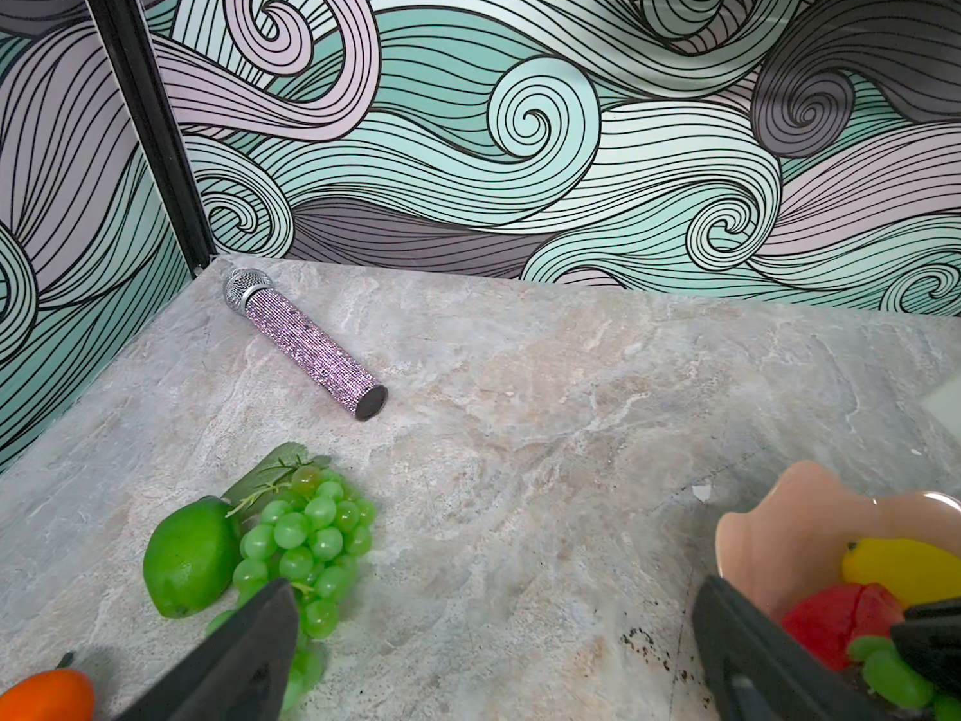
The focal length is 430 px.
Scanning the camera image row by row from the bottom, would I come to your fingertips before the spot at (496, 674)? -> no
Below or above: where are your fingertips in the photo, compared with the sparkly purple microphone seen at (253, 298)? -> below
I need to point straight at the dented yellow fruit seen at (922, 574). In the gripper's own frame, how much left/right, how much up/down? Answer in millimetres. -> right 259 mm, down 143 mm
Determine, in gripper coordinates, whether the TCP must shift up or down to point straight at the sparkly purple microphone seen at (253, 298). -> down
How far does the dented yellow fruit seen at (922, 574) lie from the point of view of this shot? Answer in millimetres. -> 259 mm
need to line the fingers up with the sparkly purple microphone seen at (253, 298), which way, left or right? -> left
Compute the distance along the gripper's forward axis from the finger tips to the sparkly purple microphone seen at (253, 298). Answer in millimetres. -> 362 mm
